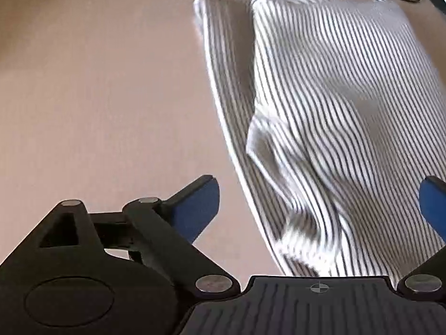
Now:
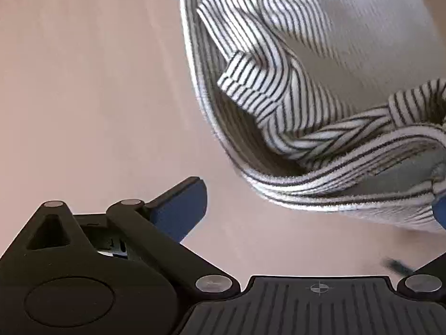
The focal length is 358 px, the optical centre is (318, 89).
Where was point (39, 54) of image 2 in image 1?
[66, 121]
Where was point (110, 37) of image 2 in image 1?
[138, 119]
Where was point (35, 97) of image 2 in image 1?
[56, 162]
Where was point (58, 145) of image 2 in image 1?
hidden
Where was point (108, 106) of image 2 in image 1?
[126, 188]
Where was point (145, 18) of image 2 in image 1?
[175, 107]
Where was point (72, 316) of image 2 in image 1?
on the gripper
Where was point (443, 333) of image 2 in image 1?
on the gripper
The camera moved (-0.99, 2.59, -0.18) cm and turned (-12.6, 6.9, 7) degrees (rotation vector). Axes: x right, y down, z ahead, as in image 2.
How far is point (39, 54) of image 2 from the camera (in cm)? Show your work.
Same point in image 1: (66, 121)
Lens distortion: too large to triangulate
Estimated depth ≈ 18.4 cm
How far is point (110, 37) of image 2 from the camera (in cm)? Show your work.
Same point in image 1: (138, 119)
Lens distortion: too large to triangulate
Estimated depth ≈ 21.6 cm
